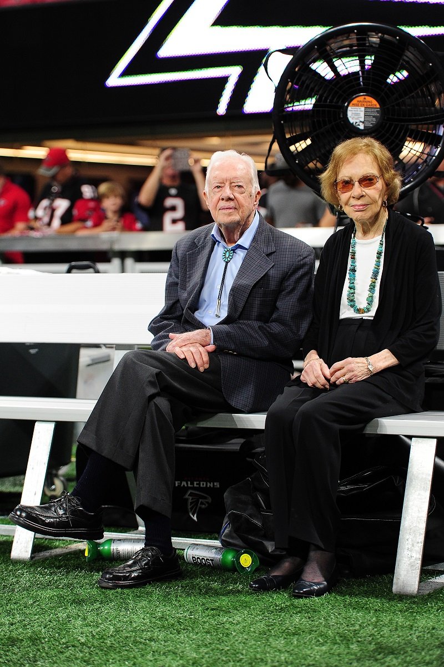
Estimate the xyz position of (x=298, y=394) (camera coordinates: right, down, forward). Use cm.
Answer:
(24, 20, 523)

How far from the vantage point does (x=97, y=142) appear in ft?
71.2

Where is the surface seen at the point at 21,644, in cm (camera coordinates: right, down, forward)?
(-49, 77, 401)

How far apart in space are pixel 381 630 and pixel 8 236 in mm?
9505

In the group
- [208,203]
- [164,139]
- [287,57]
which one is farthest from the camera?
[164,139]

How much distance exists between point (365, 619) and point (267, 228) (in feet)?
6.98

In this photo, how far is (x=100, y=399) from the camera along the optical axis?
5.20 meters

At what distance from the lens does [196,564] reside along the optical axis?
5332 millimetres

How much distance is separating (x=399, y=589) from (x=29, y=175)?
18.4 meters

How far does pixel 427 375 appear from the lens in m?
5.87

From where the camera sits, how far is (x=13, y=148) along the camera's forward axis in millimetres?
22281

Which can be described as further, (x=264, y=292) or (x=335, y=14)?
(x=335, y=14)

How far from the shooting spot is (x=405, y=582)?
468cm

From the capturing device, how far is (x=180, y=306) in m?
6.14

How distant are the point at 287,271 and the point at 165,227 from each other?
8.85 meters

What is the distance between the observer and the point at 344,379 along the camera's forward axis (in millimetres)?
5121

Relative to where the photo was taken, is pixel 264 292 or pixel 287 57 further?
pixel 287 57

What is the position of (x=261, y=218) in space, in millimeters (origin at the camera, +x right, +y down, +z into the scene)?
(150, -432, 6152)

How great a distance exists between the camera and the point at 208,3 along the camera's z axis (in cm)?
1714

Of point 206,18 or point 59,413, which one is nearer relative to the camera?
point 59,413

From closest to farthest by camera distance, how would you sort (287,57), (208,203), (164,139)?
(208,203), (287,57), (164,139)

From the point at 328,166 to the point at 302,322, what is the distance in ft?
1.82

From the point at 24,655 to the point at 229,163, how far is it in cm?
254
